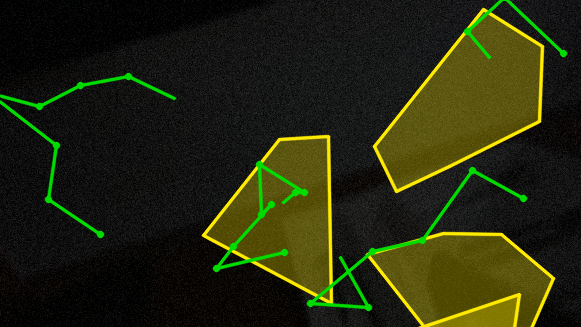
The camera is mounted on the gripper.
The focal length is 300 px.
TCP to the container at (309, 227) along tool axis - 12 inches
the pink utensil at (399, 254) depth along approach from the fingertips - 9 inches
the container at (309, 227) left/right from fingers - 1 inch to the right
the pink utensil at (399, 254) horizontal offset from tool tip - 6 inches to the right
